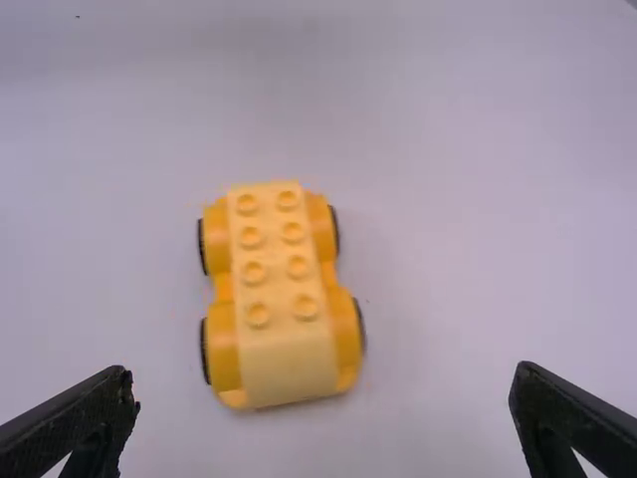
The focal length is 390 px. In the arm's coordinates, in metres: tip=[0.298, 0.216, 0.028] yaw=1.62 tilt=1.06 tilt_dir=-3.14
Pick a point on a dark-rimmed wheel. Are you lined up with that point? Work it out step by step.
Dark-rimmed wheel: pixel (200, 223)
Going straight down, the gripper lands at: (309, 433)
Offset right in the image: about -0.050 m
Offset up in the image: about 0.082 m
Image right, in the arm's axes = (cos(yaw), sin(yaw)) = (cos(1.62), sin(1.62)) = (-0.049, 0.999)
Image up, in the arm's axes = (-sin(yaw), cos(yaw)) = (-0.999, -0.049)
Move = offset right * image right + offset up * image up = -0.050 * (-0.049, 0.999) + 0.082 * (-0.999, -0.049) = (-0.079, -0.054) m
Target = tip + move = (0.298, 0.216) + (-0.079, -0.054) = (0.219, 0.162) m
Distance to move = sqrt((-0.079)^2 + (-0.054)^2) = 0.096 m
Lined up (within 0.02 m)? 0.096 >= 0.02, so no
